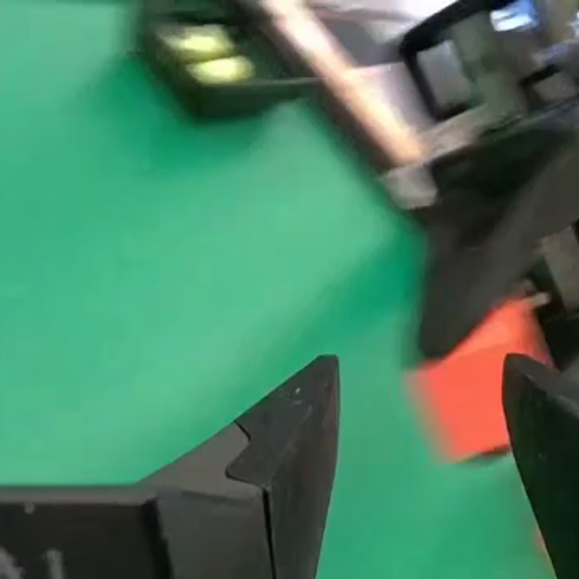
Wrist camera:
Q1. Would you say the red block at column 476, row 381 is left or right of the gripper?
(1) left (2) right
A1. 2

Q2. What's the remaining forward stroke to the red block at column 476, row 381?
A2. 24 mm.

